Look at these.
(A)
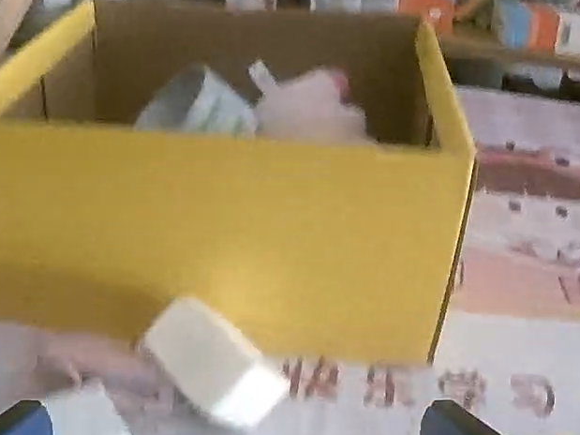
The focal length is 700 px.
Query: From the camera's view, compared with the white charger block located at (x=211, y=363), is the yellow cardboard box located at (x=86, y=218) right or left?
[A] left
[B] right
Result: A
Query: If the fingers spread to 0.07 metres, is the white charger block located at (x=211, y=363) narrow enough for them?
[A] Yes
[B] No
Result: A
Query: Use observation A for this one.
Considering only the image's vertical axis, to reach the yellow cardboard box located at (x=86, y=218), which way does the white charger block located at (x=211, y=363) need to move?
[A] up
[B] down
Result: A
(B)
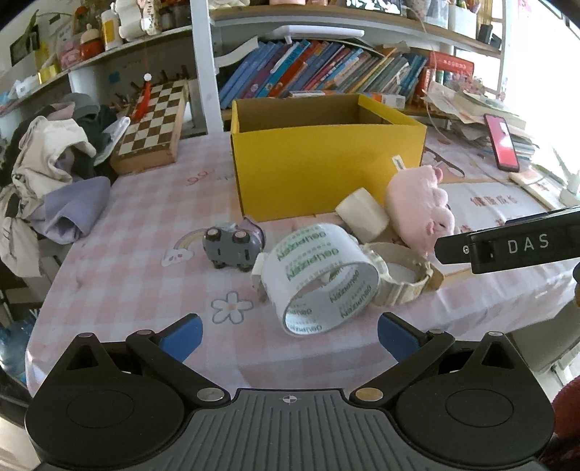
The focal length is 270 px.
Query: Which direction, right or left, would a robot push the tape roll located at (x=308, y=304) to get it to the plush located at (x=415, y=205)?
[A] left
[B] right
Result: B
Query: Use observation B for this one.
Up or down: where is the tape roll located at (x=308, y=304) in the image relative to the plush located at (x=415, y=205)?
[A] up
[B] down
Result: B
